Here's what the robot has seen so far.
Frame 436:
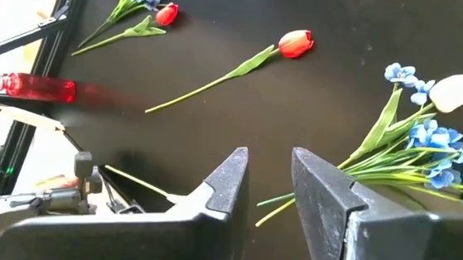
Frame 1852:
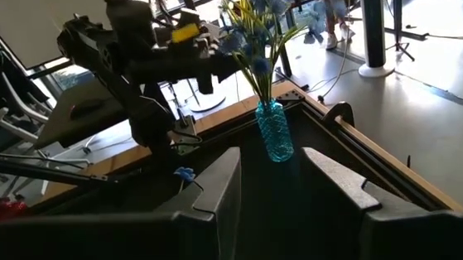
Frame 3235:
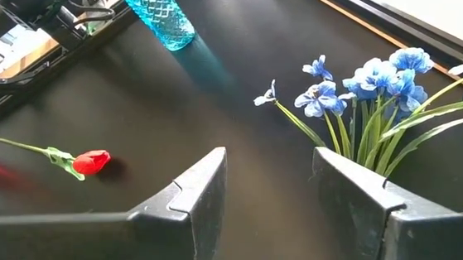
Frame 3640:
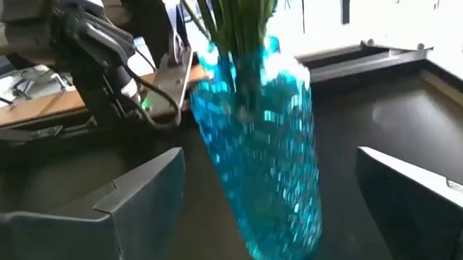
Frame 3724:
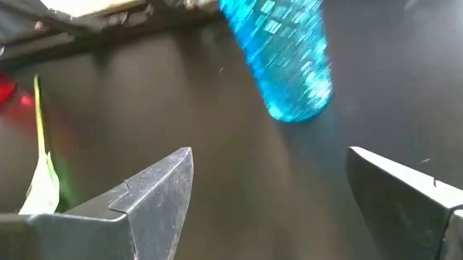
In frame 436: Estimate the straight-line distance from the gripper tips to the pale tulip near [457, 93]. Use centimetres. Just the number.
29
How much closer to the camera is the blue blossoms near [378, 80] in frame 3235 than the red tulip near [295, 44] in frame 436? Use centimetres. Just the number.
16
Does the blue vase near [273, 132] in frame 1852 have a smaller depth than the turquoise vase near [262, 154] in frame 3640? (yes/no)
No.
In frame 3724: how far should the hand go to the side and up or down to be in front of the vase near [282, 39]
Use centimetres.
right by 1 / up by 4
